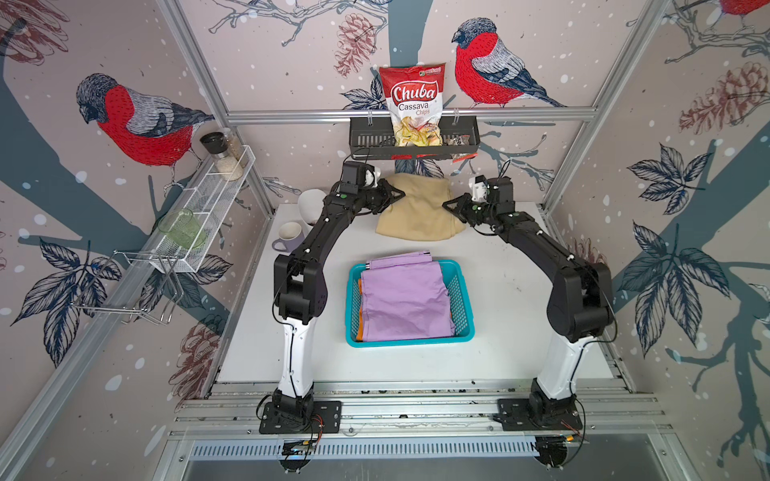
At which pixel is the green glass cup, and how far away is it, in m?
(182, 224), 0.700 m
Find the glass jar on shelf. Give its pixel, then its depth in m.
(231, 167), 0.842 m
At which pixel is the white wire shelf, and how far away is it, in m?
(183, 243), 0.683 m
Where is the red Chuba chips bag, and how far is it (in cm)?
(414, 93), 81.5 cm
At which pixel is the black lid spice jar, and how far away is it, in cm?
(217, 144), 79.8 cm
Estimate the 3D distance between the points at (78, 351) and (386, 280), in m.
0.655
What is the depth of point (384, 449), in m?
0.709
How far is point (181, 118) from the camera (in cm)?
79.6
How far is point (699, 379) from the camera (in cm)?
66.7
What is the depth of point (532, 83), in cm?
90.9
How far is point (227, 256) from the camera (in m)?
0.992
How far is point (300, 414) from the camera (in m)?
0.651
